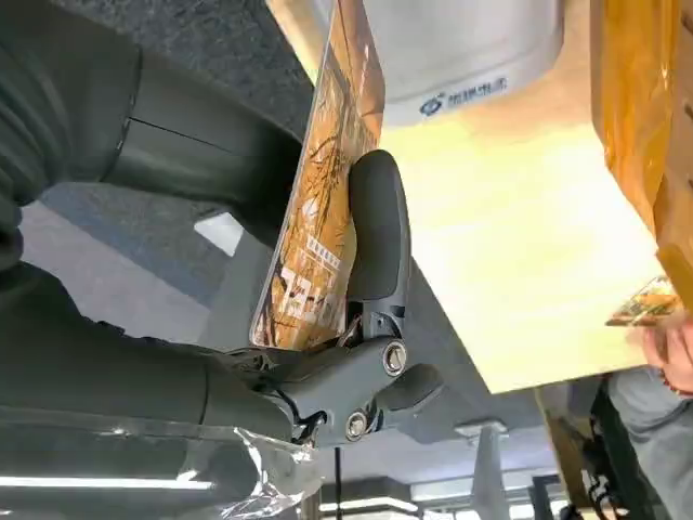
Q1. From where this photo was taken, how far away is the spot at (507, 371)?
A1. ~53.4 cm

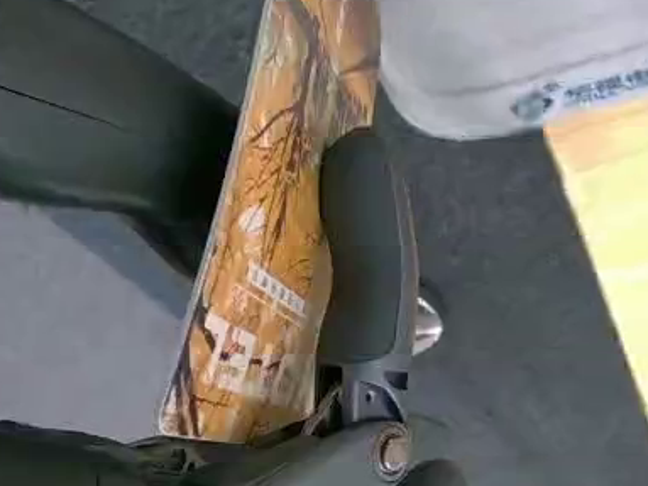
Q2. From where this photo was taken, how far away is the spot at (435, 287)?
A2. ~156.9 cm

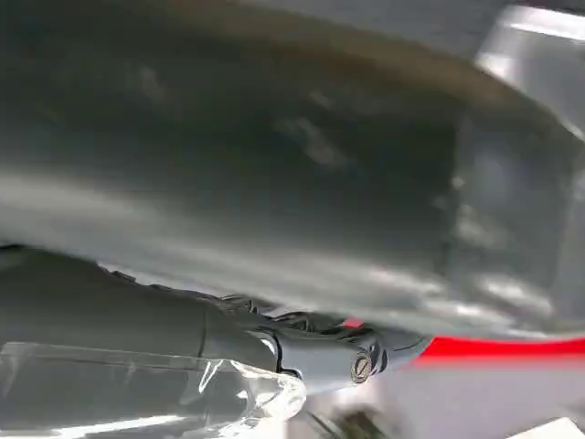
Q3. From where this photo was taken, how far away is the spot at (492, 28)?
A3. ~100.3 cm

